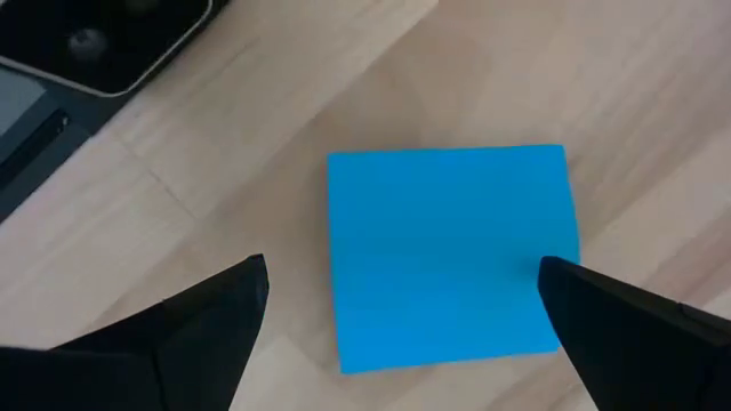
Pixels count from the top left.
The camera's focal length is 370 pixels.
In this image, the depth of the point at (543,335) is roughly five inches.
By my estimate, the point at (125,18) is four inches from the camera.
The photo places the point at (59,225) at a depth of five inches.
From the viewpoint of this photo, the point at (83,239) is five inches away.
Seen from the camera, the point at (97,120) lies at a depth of five inches.
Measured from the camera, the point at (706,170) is five inches away.
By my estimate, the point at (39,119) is five inches from the camera.
